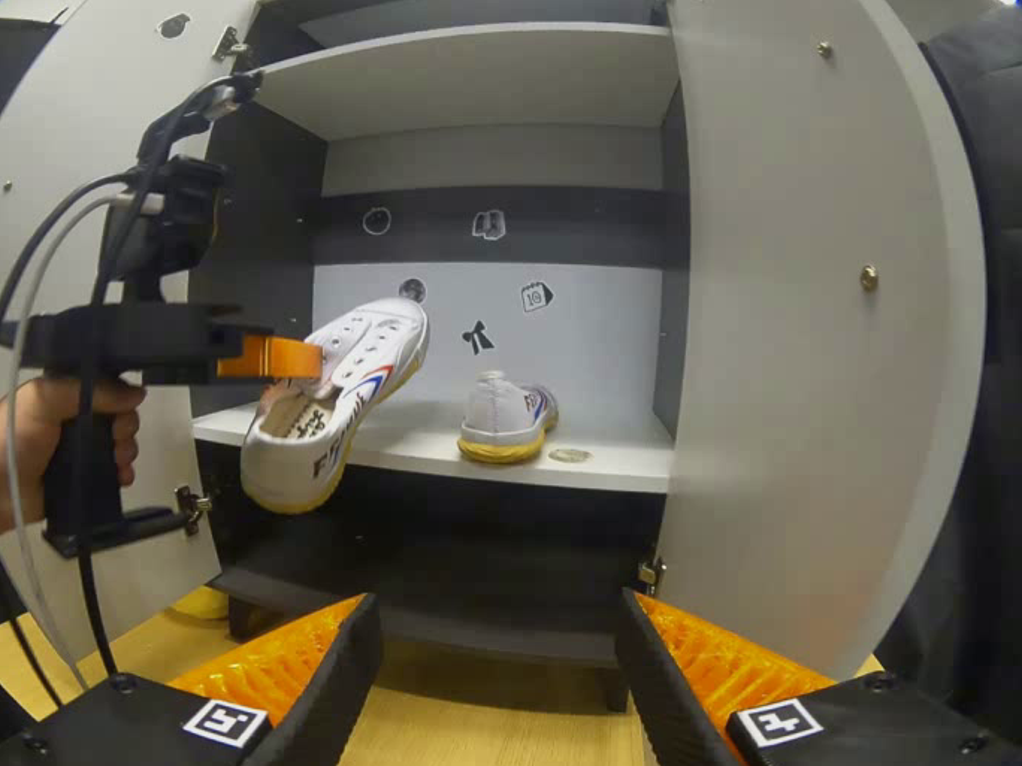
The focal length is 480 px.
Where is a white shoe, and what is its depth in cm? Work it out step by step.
Position in the image: (508, 423)
Edge pixels: (465, 408), (545, 434)
Size in the image = √((545 - 465)² + (434 - 408)²) = 84 px
Physical size ≈ 6.6 cm
Depth = focal length · physical size / size in the image = 480 · 6.6 / 84 = 37.7 cm
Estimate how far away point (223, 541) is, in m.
0.49
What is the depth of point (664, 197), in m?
0.54
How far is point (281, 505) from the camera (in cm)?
29.5
